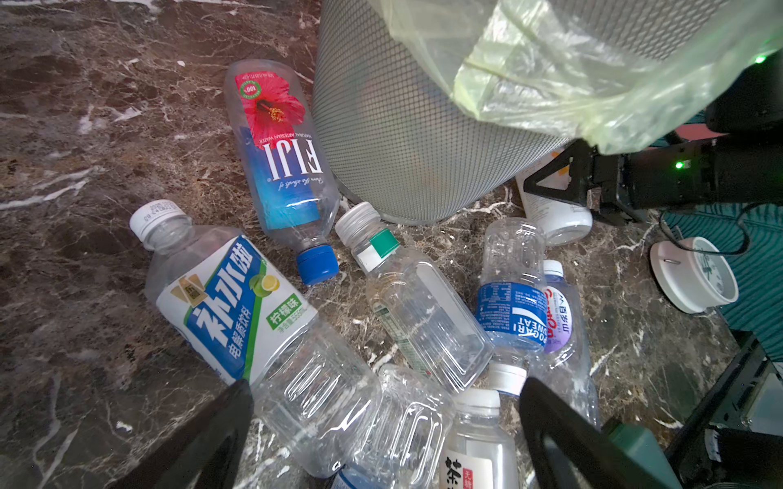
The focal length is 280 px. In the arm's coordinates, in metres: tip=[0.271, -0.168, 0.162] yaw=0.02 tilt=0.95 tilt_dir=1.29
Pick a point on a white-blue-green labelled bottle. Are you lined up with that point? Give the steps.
White-blue-green labelled bottle: pixel (246, 320)
Where the gripper would land if lowered vertically: (326, 384)
Offset right in the image ≈ -0.051 m
Offset up in the image ≈ 0.033 m
Image right, in the arm's axes = (cos(yaw), sin(yaw)) = (cos(0.02), sin(0.02)) = (1.000, 0.020)
Image up, in the arm's axes = (-sin(yaw), cos(yaw)) = (-0.020, 1.000)
Move = offset right × image right + offset up × image up = -0.051 × (1.000, 0.020) + 0.033 × (-0.020, 1.000) = (-0.052, 0.032) m
New position = tip + move = (0.271, -0.168) + (-0.052, 0.032) = (0.219, -0.136) m
Length of the move = √((-0.052)² + 0.032²) = 0.061 m
Lined up (within 0.02 m)? 0.061 ≥ 0.02, so no
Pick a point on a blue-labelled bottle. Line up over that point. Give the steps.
Blue-labelled bottle: pixel (512, 292)
Where the gripper would land if lowered vertically: (326, 384)
Offset right in the image ≈ 0.168 m
Offset up in the image ≈ 0.067 m
Image right, in the arm's axes = (cos(yaw), sin(yaw)) = (cos(0.02), sin(0.02)) = (1.000, 0.020)
Image up, in the arm's axes = (-sin(yaw), cos(yaw)) = (-0.020, 1.000)
Move = offset right × image right + offset up × image up = 0.168 × (1.000, 0.020) + 0.067 × (-0.020, 1.000) = (0.167, 0.070) m
New position = tip + move = (0.271, -0.168) + (0.167, 0.070) = (0.438, -0.098) m
Length of the move = √(0.167² + 0.070²) = 0.181 m
Already lined up (within 0.02 m)? 0.181 ≥ 0.02, so no
